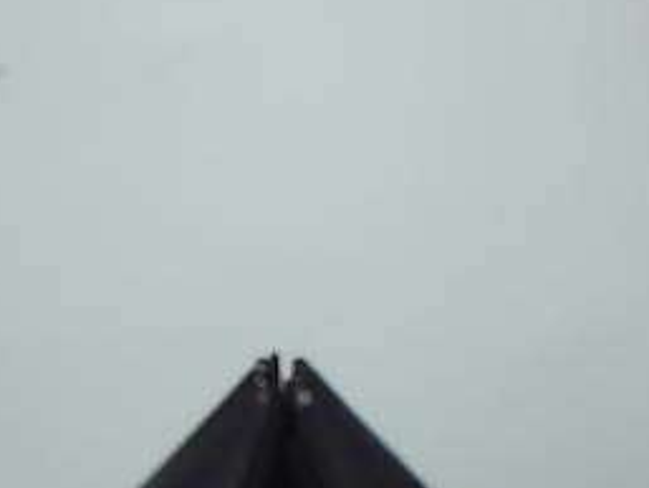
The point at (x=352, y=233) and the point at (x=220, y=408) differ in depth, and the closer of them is the point at (x=220, y=408).
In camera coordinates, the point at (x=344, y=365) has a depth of 34 inches.
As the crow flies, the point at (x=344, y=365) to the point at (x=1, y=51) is 13 inches.
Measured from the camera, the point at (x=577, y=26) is 36 inches away.
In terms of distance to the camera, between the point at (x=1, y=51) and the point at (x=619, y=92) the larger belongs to the point at (x=619, y=92).
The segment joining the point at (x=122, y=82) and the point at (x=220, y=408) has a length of 28 inches.
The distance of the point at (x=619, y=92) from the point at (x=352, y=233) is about 10 inches.
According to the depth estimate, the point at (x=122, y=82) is 32 inches from the camera.
